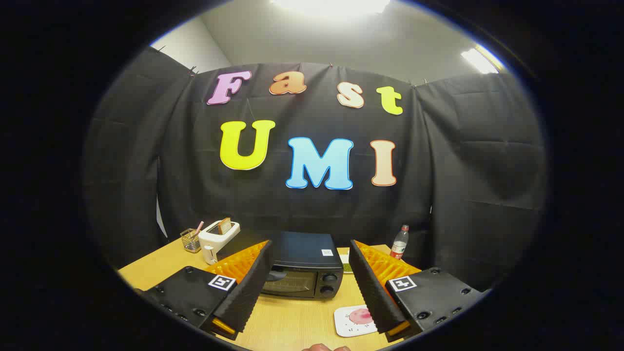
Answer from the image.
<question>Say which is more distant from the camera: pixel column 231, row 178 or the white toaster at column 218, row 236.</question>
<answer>Pixel column 231, row 178</answer>
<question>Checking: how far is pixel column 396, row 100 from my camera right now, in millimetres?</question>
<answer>About 856 mm</answer>
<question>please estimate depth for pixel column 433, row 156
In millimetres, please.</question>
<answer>About 779 mm</answer>
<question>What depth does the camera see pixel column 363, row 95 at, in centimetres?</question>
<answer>About 83.6 cm</answer>
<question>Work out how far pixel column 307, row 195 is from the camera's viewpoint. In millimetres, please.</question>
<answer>About 777 mm</answer>
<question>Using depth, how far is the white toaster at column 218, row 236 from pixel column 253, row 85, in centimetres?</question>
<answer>About 93.0 cm</answer>
